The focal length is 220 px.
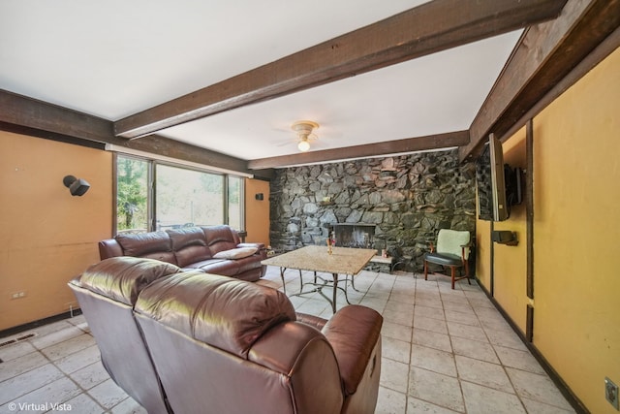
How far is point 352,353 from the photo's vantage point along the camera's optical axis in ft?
3.05

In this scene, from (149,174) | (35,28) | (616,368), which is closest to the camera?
(616,368)

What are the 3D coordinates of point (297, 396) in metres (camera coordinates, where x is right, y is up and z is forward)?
(-0.03, -0.46, 0.54)

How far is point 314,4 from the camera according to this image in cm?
123

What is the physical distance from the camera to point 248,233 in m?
5.36

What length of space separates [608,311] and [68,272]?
4.61 m

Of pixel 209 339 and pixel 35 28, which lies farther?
pixel 35 28

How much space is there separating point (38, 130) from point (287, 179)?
4.07 metres

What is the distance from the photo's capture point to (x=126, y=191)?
322cm

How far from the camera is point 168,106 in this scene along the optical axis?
231 centimetres

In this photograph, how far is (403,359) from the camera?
1869mm

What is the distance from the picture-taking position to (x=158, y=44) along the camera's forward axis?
151cm

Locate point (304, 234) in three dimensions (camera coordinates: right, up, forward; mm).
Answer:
(-130, -661, 5469)

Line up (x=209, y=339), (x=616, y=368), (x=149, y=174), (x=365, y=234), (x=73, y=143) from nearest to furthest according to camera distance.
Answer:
(x=209, y=339) → (x=616, y=368) → (x=73, y=143) → (x=149, y=174) → (x=365, y=234)

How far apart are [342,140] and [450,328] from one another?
2.83m

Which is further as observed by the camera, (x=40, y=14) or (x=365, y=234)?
(x=365, y=234)

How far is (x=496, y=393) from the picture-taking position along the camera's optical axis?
4.97 ft

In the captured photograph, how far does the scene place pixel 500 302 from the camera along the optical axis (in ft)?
8.77

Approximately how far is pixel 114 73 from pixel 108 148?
4.95 ft

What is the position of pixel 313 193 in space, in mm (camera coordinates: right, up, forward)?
(81, 324, 5359)

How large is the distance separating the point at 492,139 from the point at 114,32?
301 cm

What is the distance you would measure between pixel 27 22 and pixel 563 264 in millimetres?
3739

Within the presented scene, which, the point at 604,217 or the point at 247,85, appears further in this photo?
the point at 247,85
